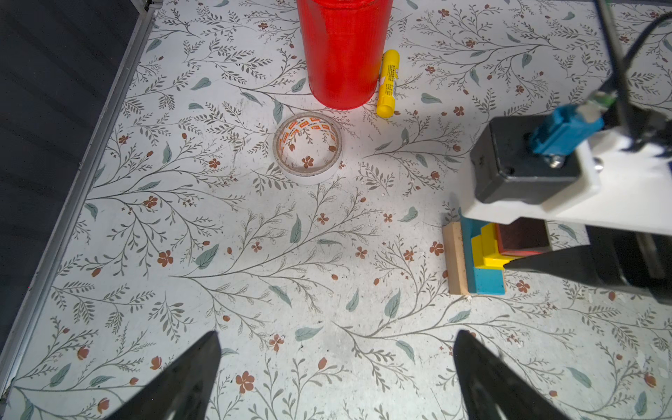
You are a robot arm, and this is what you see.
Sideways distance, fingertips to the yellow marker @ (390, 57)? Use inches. Right 3.4 inches.
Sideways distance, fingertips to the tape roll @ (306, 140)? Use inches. Left 1.5 inches.
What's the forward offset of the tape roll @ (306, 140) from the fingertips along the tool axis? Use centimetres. Approximately 28.1 centimetres.
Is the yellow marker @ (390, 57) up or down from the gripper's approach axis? Up.
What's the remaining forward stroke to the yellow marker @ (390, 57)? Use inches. Approximately 13.6 inches.
